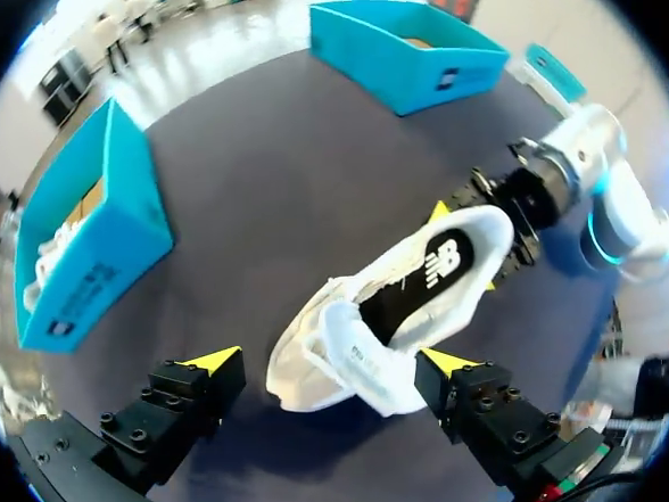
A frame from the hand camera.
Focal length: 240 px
<question>What's the camera's distance to pixel (297, 285), in millimeters?</question>
<answer>Roughly 276 mm</answer>
<question>Is it pixel (377, 184) or pixel (209, 361) that's farther from the camera?</question>
<answer>Pixel (377, 184)</answer>
<question>what depth is pixel (470, 295) at
Answer in millimeters.</question>
<answer>Roughly 195 mm</answer>
<question>pixel (249, 187) or pixel (486, 134) nearer to camera</question>
<answer>Pixel (249, 187)</answer>
<question>How much is the distance from pixel (486, 134) to pixel (209, 361), in millimeters?</question>
<answer>Roughly 531 mm</answer>
<question>Camera distance of pixel (356, 132), in millimeters?</question>
<answer>Roughly 345 mm</answer>
